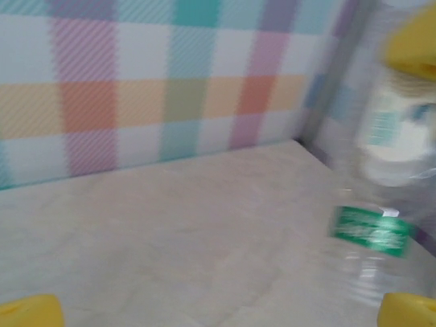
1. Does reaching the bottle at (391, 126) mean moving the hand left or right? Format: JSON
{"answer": "right"}
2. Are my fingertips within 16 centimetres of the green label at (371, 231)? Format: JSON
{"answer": true}
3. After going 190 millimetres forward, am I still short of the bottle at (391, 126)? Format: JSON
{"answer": false}
